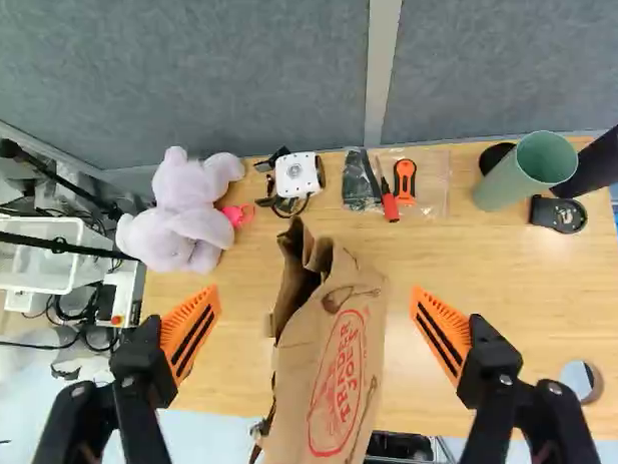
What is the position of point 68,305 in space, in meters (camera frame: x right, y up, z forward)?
(-0.897, -0.273, 0.892)

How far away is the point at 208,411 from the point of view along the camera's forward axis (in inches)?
20.28

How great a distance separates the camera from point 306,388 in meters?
0.236

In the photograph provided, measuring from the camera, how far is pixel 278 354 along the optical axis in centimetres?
21.8

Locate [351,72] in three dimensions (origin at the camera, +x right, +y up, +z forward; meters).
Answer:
(0.075, 0.281, 0.428)

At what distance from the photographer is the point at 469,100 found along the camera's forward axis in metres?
0.477

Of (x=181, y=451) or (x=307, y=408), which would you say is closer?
(x=307, y=408)

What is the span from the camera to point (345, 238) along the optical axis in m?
0.548

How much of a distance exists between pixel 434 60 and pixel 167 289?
2.421ft

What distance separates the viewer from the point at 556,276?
449mm

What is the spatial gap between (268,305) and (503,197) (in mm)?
521

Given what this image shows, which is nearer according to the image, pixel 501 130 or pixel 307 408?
pixel 307 408

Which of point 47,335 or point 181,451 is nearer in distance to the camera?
point 47,335

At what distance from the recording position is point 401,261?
1.683 feet

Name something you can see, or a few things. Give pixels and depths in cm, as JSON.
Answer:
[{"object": "bag", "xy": [334, 381], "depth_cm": 31.8}]

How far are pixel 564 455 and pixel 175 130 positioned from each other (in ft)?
2.413

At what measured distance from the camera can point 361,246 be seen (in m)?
0.537

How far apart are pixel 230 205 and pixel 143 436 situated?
57.5 cm
